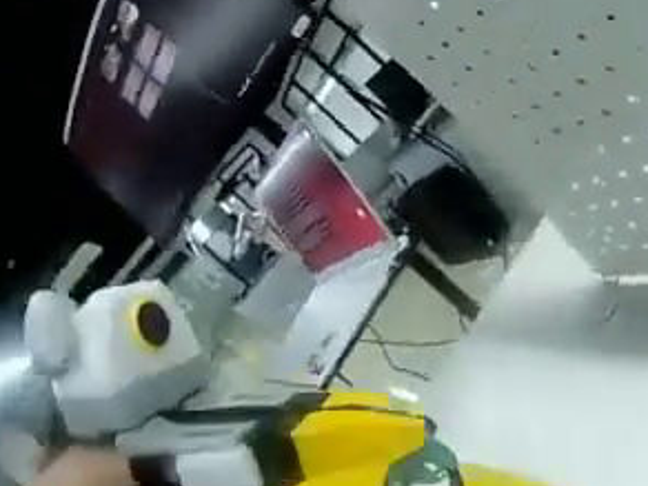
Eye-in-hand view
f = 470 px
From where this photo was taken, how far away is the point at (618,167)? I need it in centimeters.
28.7
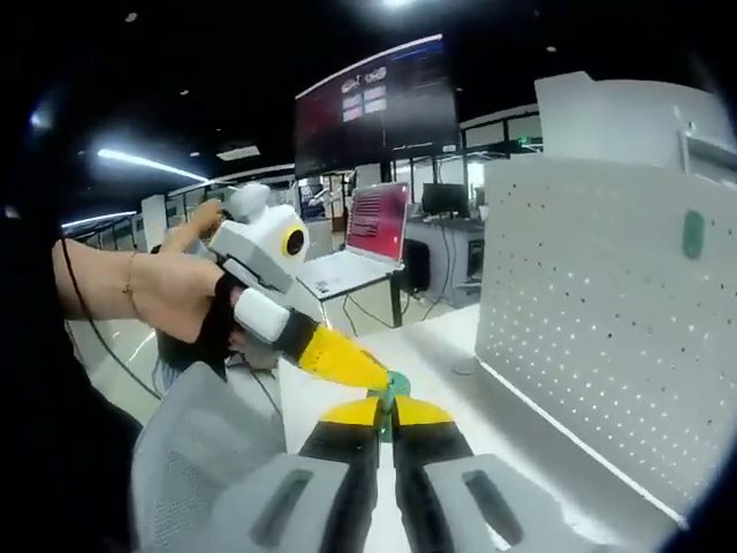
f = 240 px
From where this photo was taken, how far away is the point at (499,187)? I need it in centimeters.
32.0
